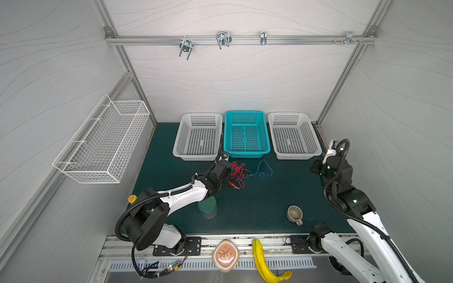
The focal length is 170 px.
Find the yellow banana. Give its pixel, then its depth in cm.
(258, 256), 67.9 cm
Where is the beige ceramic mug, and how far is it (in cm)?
(295, 213), 84.1 cm
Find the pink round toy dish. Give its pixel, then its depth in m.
(226, 255), 0.705 m
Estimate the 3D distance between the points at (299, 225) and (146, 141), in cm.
103.6
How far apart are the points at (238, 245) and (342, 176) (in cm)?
54.5
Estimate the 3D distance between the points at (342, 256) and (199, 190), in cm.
51.8
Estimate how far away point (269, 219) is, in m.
0.83
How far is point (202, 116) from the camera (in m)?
1.17
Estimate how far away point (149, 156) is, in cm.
107.0
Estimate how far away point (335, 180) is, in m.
0.51
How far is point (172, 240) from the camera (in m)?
0.61
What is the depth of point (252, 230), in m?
0.80
